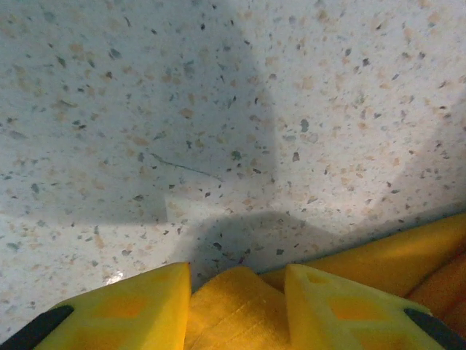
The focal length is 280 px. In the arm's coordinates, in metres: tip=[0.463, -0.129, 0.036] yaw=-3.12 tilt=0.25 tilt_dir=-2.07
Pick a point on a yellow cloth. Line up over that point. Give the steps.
Yellow cloth: pixel (237, 311)
Spot straight below the gripper: (230, 247)
Gap right in the picture ≈ 0.000 m
Gap up in the picture ≈ -0.012 m
Picture right, in the arm's axes = (cos(yaw), sin(yaw)) = (cos(-3.12), sin(-3.12)) = (-1.000, -0.022)
Picture up, in the arm's axes = (-sin(yaw), cos(yaw)) = (0.022, -1.000)
Move = gap right × picture right + gap up × picture up = 0.000 × (-1.000, -0.022) + (-0.012) × (0.022, -1.000) = (0.000, 0.012) m
Target = tip + move = (0.463, -0.129) + (0.000, 0.012) = (0.463, -0.117) m
Distance to move = √(0.000² + 0.012²) = 0.012 m
Already lined up (within 0.02 m)? 0.012 < 0.02, so yes
